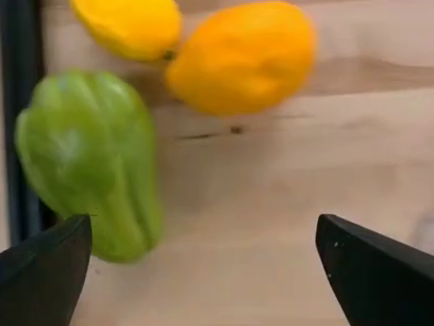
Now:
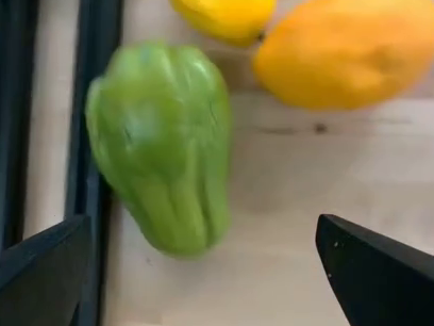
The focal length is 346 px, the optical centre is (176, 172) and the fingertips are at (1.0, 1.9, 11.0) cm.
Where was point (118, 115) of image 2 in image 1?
[47, 142]
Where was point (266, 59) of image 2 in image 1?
[175, 77]
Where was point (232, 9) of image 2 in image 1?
[140, 34]
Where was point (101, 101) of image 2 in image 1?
[29, 131]
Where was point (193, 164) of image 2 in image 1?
[121, 178]
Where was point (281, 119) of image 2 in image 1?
[199, 126]
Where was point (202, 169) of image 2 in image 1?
[131, 181]
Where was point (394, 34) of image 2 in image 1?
[277, 47]
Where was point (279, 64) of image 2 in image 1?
[187, 80]
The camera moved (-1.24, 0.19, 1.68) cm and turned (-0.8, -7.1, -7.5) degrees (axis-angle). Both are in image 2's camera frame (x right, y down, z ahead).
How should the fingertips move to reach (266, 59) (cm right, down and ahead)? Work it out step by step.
In image 1: (175, 77)
Lens distortion: small
With the camera's turn undone = (175, 77) rotated by (0.8, 7.1, 7.5) degrees = (231, 74)
Parallax in x = 231 - 266 = -35 px
Pixels from centre = 231 - 176 = 55 px
Depth = (focal length × move right - pixels from centre × move ahead) / parallax = (346 × (-1.24) - 55 × 1.68) / (-35) = (-429.04 - 92.4) / (-35) = -521.44 / (-35) = 14.9 cm
Right of the camera = (x - centre x) × depth / focal length = (266 - 176) × 14.9 / 346 = 3.9 cm
Down from the camera = (y - centre y) × depth / focal length = (59 - 172) × 14.9 / 346 = -4.9 cm
From the fingertips = (right, down, depth) - fingertips = (3.9, -4.9, 14.9) - (1.0, 1.9, 11.0) = (2.9, -6.8, 3.9) cm
Would closing now pinch that exact spot? no
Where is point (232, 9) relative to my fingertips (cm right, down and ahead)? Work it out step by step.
In image 1: (140, 34)
Lens distortion: small
With the camera's turn undone = (140, 34) rotated by (0.8, 7.1, 7.5) degrees = (201, 28)
Parallax in x = 201 - 232 = -31 px
Pixels from centre = 201 - 176 = 25 px
Depth = (focal length × move right - pixels from centre × move ahead) / parallax = (346 × (-1.24) - 25 × 1.68) / (-31) = (-429.04 - 42) / (-31) = -471.04 / (-31) = 15.2 cm
Right of the camera = (x - centre x) × depth / focal length = (232 - 176) × 15.2 / 346 = 2.5 cm
Down from the camera = (y - centre y) × depth / focal length = (9 - 172) × 15.2 / 346 = -7.2 cm
From the fingertips = (right, down, depth) - fingertips = (2.5, -7.2, 15.2) - (1.0, 1.9, 11.0) = (1.5, -9.1, 4.2) cm
Would closing now pinch that exact spot? no
